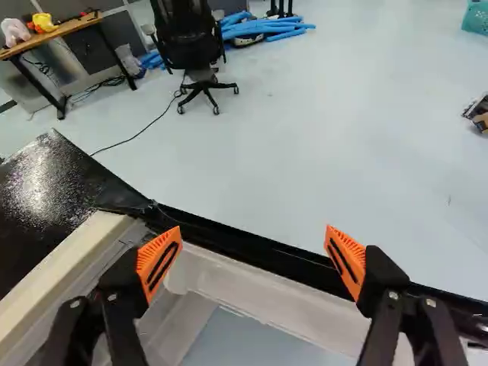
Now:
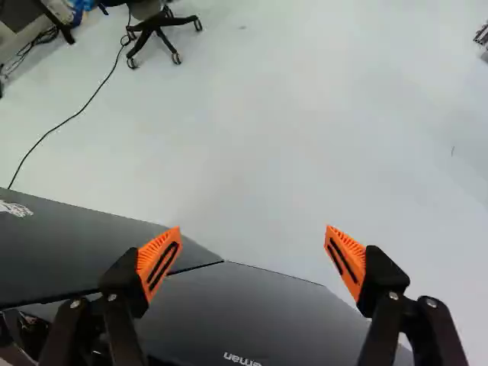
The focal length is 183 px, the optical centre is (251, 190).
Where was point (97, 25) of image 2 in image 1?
[156, 80]
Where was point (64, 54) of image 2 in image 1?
[126, 96]
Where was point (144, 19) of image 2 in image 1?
[196, 81]
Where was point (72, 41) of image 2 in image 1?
[135, 88]
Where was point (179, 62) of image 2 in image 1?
[218, 113]
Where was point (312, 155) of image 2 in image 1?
[322, 193]
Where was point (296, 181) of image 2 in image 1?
[307, 213]
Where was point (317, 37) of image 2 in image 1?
[329, 107]
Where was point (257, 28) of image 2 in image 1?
[281, 96]
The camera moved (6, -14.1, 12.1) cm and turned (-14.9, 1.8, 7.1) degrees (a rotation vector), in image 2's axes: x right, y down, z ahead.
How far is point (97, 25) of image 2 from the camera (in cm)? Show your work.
Match in image 1: (156, 80)
Lens distortion: too large to triangulate
Depth ≈ 172.0 cm
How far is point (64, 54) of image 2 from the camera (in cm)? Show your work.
Match in image 1: (126, 96)
Lens distortion: too large to triangulate
Depth ≈ 164.5 cm
